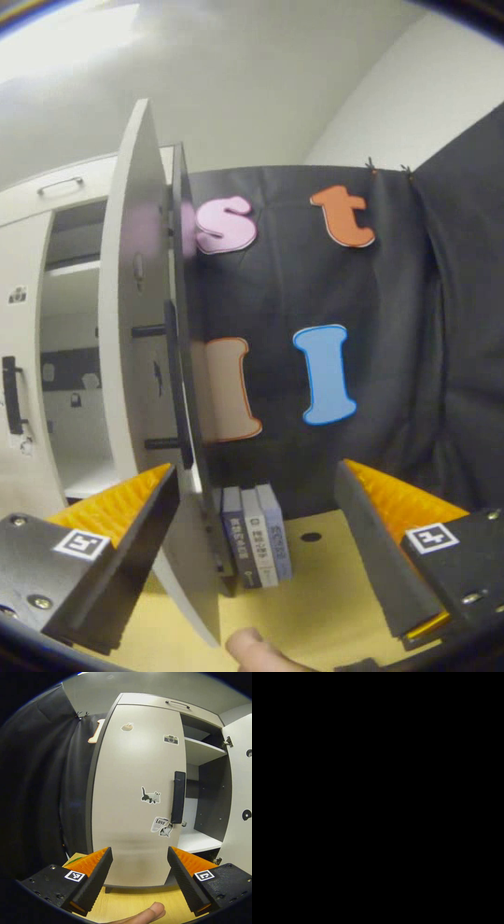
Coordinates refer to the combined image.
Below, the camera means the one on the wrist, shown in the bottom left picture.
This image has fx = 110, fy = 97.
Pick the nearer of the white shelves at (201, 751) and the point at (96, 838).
point at (96, 838)
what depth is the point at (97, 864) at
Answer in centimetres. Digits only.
9.8
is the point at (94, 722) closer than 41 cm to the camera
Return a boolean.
False
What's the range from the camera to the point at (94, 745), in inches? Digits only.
29.1
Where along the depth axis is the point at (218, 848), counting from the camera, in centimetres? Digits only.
31.3
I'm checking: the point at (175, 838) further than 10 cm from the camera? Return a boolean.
True
